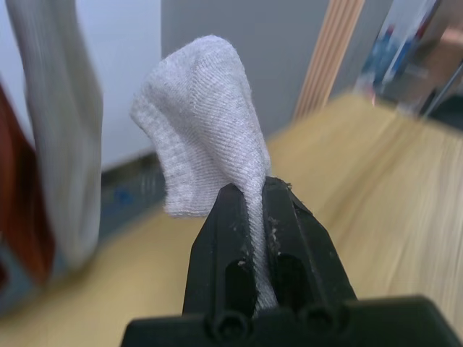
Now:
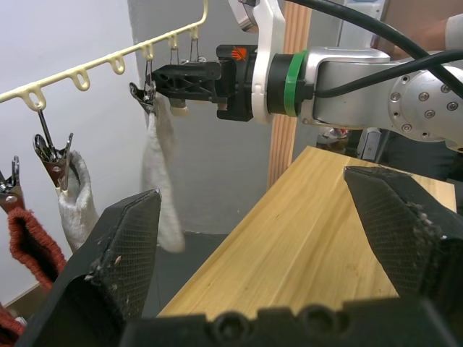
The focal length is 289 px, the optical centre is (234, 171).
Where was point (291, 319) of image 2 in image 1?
on the gripper
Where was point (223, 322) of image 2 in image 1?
on the gripper
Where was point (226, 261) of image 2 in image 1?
hidden
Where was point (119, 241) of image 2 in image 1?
on the gripper
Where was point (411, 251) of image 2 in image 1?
on the gripper
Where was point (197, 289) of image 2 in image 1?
hidden
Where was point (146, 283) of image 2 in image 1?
on the gripper
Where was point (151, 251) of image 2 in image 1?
on the gripper
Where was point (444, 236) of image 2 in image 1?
on the gripper
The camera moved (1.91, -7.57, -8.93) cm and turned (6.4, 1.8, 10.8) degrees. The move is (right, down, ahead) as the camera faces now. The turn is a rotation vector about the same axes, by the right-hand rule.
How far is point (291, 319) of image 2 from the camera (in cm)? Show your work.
Same point in image 1: it moves with the camera, so can't triangulate
Depth ≈ 5.4 cm
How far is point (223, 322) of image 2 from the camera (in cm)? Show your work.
Same point in image 1: it moves with the camera, so can't triangulate
Depth ≈ 5.6 cm
